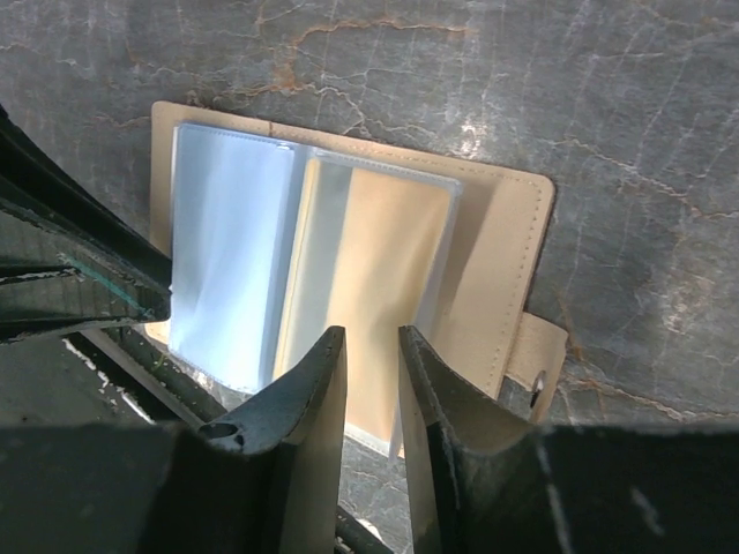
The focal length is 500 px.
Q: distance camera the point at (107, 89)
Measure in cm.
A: 22.2 centimeters
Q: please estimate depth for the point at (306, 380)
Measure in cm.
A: 9.9 centimeters
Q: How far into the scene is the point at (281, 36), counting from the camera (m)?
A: 0.179 meters
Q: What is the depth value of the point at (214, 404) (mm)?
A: 240 millimeters
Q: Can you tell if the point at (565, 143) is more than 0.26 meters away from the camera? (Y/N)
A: N
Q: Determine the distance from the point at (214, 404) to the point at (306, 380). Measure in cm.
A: 16.0 centimeters
